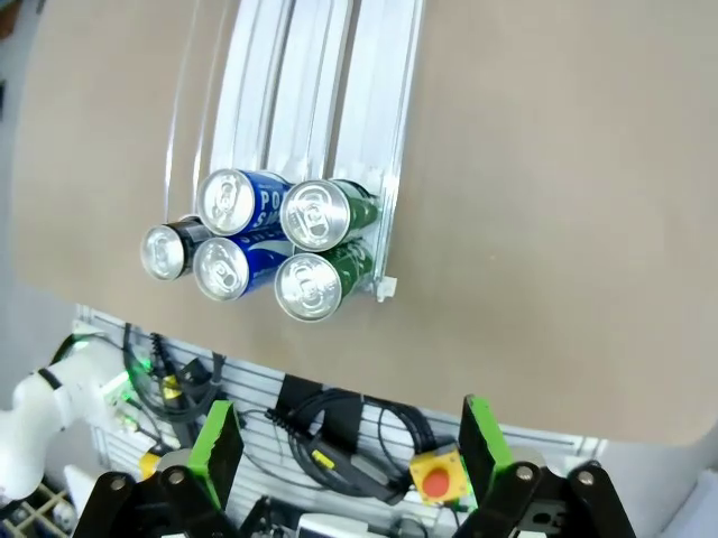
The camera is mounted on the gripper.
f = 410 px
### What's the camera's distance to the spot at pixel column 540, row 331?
401 mm

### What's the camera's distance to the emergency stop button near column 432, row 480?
513 mm

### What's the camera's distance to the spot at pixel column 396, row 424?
620 mm

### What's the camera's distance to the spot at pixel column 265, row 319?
470 mm

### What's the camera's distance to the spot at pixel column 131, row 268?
506 mm

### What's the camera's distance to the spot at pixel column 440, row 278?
414 mm

